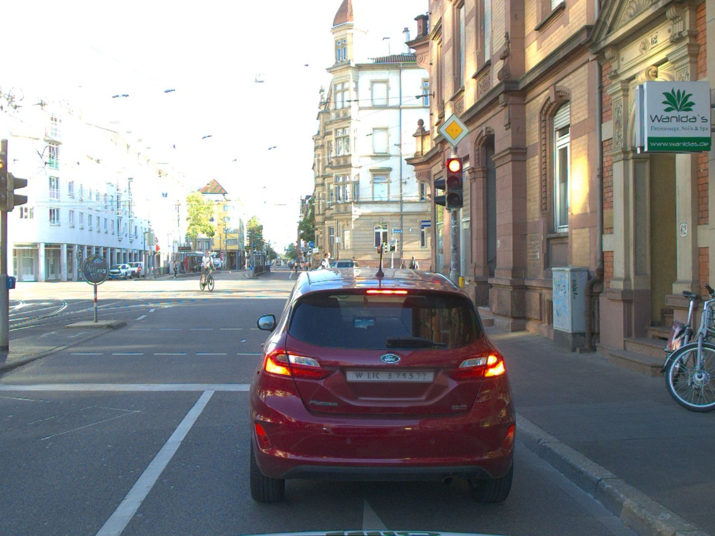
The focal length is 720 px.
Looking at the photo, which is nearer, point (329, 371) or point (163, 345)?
point (329, 371)

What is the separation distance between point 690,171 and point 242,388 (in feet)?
19.4

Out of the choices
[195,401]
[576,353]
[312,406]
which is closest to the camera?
[312,406]

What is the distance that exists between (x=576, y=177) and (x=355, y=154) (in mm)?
51466

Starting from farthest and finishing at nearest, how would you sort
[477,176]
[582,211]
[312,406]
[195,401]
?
[477,176] > [582,211] > [195,401] > [312,406]

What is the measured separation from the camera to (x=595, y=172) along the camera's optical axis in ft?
37.6

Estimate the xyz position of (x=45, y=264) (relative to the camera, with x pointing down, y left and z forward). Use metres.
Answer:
(-0.32, 28.59, 65.59)

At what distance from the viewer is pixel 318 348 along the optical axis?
419 cm

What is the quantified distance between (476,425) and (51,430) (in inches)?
168

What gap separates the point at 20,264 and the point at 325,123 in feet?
109

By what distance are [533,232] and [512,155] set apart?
1.58 meters

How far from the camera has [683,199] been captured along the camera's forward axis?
28.8 ft

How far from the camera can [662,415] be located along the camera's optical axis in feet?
22.3

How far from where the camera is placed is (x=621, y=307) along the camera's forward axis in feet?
34.1

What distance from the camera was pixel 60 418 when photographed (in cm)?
696

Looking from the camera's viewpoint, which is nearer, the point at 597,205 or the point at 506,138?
the point at 597,205

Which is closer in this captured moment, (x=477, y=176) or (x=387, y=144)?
(x=477, y=176)

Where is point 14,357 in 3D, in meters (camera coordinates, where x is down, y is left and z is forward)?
(1.30, 5.20, 10.85)

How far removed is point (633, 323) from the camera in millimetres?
10211

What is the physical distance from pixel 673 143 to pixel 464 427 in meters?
4.91

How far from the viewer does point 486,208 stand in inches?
686

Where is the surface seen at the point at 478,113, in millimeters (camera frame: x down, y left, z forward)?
(-3418, -2815, 16793)

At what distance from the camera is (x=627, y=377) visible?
8882mm
